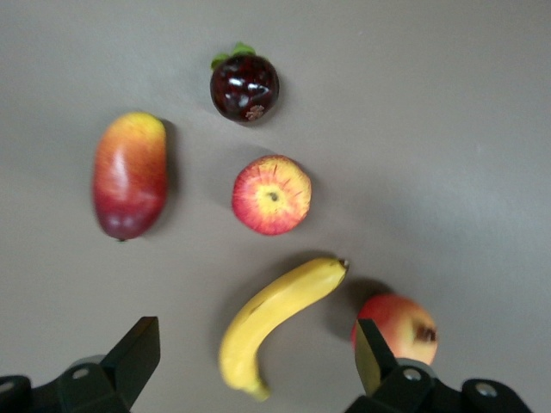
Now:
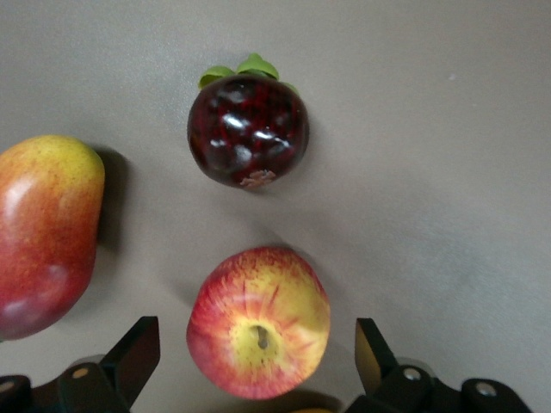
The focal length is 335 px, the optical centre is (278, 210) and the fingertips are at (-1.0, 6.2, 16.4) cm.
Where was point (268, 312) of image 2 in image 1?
[273, 179]
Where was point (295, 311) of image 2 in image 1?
[288, 175]
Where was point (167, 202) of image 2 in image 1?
[202, 145]
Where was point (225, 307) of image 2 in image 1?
[250, 181]
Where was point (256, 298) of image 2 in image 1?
[266, 173]
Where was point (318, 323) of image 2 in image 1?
[302, 181]
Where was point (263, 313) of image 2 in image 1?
[271, 180]
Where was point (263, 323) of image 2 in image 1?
[272, 186]
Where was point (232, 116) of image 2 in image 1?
[235, 78]
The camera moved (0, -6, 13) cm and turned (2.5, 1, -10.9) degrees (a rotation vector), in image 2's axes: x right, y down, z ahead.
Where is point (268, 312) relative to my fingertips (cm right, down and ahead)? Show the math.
Same point in image 1: (273, 179)
Lens distortion: small
Without the rotation = (273, 179) rotated by (-2.5, -1, 10.9) degrees = (272, 193)
Shift in y = 193 - 312 = -119 px
Pixels from centre = 193 - 210 = -17 px
Depth = (focal length * move down - pixels from centre * move ahead) / shift = (335 * (-6) - (-17) * 13) / (-119) = (-2010 - (-221)) / (-119) = -1789 / (-119) = 15.0 cm
Right of the camera = (x - centre x) * depth / focal length = (268 - 278) * 15.0 / 335 = -0.4 cm
Down from the camera = (y - centre y) * depth / focal length = (312 - 210) * 15.0 / 335 = 4.6 cm
Offset = (right, down, depth) - fingertips = (-0.4, 4.6, 15.0) - (-1.0, 6.2, 16.4) = (0.6, -1.6, -1.4) cm
Would closing now pinch that exact spot? maybe
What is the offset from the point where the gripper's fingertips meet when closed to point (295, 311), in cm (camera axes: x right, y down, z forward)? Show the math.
Same point in image 1: (288, 175)
Lens distortion: small
Without the rotation = (288, 175) rotated by (-2.5, -1, 10.9) degrees = (287, 192)
Shift in y = 192 - 311 = -119 px
Pixels from centre = 192 - 210 = -18 px
Depth = (focal length * move down - pixels from centre * move ahead) / shift = (335 * (-6) - (-18) * 13) / (-119) = (-2010 - (-234)) / (-119) = -1776 / (-119) = 14.9 cm
Right of the camera = (x - centre x) * depth / focal length = (295 - 278) * 14.9 / 335 = 0.8 cm
Down from the camera = (y - centre y) * depth / focal length = (311 - 210) * 14.9 / 335 = 4.5 cm
Offset = (right, down, depth) - fingertips = (0.8, 4.5, 14.9) - (-1.0, 6.2, 16.4) = (1.8, -1.7, -1.5) cm
Would closing now pinch that exact spot? maybe
